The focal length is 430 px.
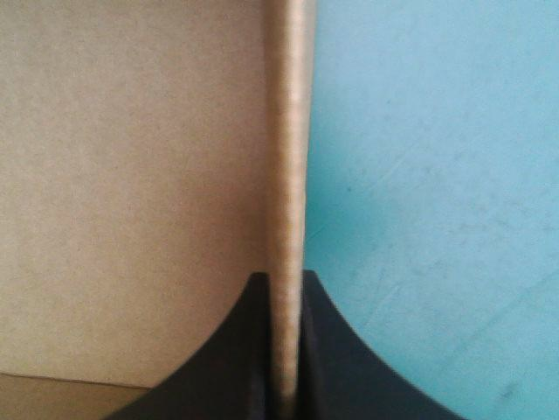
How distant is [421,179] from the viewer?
18.3 cm

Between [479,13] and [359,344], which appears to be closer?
[359,344]

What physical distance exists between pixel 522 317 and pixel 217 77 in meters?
0.165

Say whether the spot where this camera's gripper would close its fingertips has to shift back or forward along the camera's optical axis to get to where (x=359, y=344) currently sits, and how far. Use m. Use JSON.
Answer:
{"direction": "back", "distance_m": 0.039}

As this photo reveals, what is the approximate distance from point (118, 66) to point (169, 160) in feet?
0.129

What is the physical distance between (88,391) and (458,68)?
209mm

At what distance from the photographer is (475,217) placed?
18.4 cm

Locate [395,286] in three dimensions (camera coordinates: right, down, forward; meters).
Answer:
(0.051, 0.043, 0.191)

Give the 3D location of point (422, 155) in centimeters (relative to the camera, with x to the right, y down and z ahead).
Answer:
(6.0, -1.4, 18.1)

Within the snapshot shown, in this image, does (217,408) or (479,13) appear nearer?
(217,408)

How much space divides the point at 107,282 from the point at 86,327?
0.081 feet

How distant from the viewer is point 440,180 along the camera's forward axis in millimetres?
182

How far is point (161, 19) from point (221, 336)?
4.81 inches

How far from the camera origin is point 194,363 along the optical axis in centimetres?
7.5

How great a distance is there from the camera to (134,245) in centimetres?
18.1

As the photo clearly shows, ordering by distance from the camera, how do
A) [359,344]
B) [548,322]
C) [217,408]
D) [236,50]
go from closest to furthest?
[217,408], [359,344], [236,50], [548,322]

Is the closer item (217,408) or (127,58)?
(217,408)

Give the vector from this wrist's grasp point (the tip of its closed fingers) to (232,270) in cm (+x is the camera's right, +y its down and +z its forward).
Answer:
(-2.1, 0.2, 5.9)

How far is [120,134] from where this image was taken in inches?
6.69

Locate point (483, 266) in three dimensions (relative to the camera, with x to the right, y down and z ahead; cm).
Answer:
(8.8, 3.3, 18.8)

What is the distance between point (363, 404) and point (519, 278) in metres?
0.155

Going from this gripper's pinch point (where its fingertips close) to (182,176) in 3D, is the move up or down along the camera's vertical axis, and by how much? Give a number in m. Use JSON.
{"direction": "up", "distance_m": 0.038}

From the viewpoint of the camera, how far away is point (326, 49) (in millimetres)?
175

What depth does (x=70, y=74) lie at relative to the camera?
16.6 cm

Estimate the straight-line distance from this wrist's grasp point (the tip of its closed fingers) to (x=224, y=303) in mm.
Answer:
69

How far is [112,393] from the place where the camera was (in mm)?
193

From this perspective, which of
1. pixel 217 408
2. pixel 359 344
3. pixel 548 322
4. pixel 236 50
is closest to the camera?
pixel 217 408
